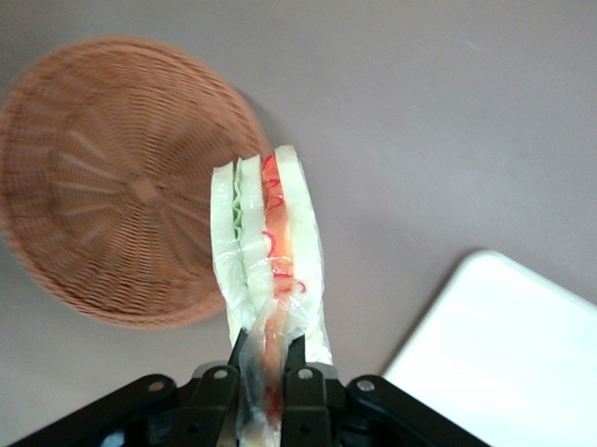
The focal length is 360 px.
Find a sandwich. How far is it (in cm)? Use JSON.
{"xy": [269, 262], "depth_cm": 16.0}
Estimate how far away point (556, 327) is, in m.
0.439
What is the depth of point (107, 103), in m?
0.380
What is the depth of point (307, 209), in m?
0.174
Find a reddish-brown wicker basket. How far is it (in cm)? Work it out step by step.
Pixel: (113, 178)
Edges: (80, 311), (163, 44)
Span in pixels = √((163 − 80)² + (311 − 44)²) = 280 px
True span ≈ 29.2 cm
Depth = focal length × true span / span in pixels = 360 × 29.2 / 280 = 37.5 cm
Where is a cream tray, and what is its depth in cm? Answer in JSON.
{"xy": [508, 358], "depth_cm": 45.0}
